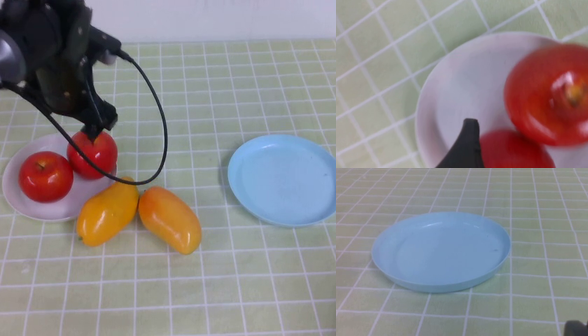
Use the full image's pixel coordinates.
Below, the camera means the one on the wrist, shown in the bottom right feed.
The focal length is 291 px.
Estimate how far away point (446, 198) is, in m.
0.586
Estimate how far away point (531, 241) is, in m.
0.453
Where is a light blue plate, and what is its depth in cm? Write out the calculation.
Pixel: (441, 249)
Endpoints: (371, 252), (509, 252)
Size in pixels = 509 - 371 = 138 px
Actual size ≈ 18.9 cm
Depth = focal length × actual size / size in pixels = 291 × 18.9 / 138 = 39.9 cm
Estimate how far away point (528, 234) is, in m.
0.471
